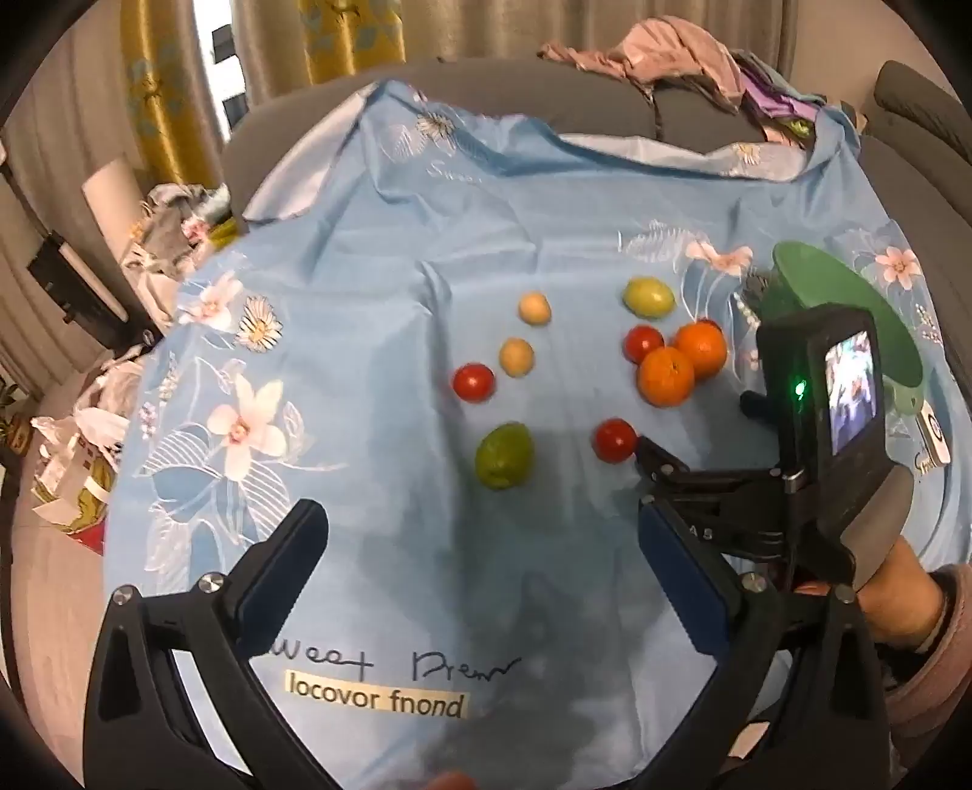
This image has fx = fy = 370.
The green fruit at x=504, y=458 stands 24 mm high.
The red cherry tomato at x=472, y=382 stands 19 mm high.
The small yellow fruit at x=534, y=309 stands 24 mm high.
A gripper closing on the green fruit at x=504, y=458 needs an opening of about 34 mm.
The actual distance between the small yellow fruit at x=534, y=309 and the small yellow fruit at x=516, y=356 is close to 51 mm.
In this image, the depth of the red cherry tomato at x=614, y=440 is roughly 218 mm.
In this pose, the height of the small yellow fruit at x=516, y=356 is 20 mm.
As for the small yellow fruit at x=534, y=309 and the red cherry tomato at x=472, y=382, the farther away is the small yellow fruit.
